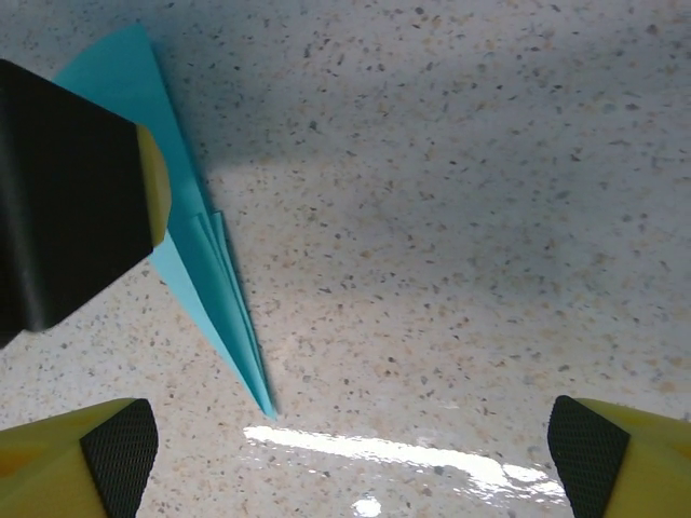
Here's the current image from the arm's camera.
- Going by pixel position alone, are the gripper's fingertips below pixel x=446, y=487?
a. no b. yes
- a. no
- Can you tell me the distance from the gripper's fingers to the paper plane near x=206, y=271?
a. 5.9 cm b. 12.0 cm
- b. 12.0 cm
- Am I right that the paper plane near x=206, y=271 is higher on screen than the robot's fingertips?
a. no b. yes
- b. yes
